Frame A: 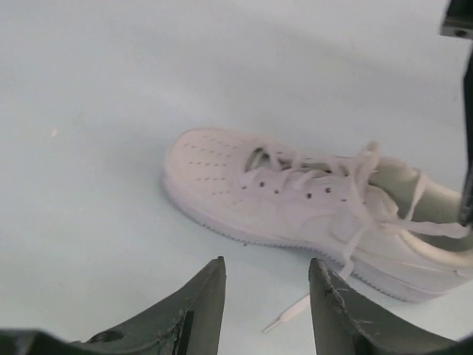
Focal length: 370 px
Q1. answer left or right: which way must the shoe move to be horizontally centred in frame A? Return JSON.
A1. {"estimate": "left"}

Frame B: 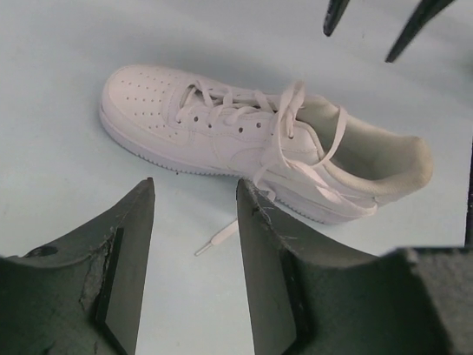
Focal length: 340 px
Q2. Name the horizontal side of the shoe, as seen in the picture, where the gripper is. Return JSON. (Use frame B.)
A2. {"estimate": "left"}

